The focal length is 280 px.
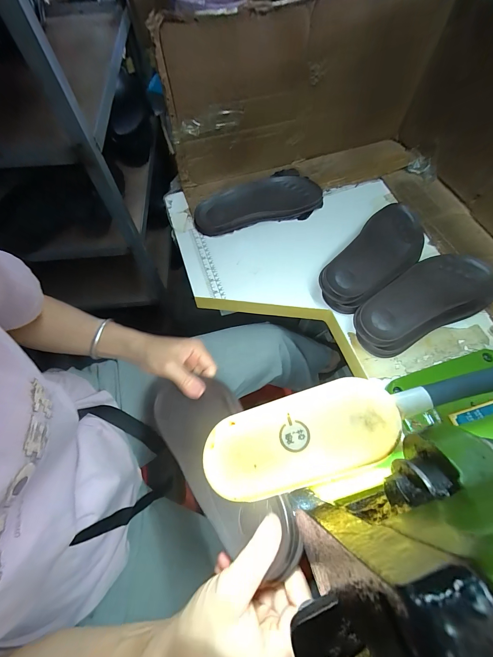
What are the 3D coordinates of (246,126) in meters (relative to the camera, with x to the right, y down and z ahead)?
(0.000, -0.368, 0.509)

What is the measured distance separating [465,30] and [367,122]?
17.8 centimetres

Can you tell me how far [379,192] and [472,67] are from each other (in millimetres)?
272

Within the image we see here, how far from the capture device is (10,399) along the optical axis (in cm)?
23.3

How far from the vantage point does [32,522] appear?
0.849 ft

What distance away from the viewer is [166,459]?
0.53m

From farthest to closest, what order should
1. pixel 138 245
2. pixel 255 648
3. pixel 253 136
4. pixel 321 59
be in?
pixel 138 245 > pixel 253 136 > pixel 321 59 > pixel 255 648

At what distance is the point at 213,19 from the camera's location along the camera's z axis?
1.320ft

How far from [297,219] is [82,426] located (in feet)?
1.63

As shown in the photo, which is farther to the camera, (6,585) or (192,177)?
(192,177)

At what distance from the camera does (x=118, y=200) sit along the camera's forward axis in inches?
21.51

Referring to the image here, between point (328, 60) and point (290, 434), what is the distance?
1.936 feet

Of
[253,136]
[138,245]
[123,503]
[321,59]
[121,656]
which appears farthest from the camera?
[138,245]

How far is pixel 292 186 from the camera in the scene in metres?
0.55

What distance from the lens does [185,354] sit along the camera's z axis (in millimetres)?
370

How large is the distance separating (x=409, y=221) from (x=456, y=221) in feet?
0.36

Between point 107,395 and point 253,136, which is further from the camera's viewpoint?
point 253,136

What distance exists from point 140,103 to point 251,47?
0.56 metres

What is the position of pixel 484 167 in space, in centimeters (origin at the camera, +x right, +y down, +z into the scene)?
(42.9, -29.0, 50.2)

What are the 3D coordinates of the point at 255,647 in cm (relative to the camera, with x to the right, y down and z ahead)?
(0.6, 20.5, 17.9)

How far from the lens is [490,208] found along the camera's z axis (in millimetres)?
510

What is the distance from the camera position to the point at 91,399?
0.43m

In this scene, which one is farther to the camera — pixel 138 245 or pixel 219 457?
pixel 138 245
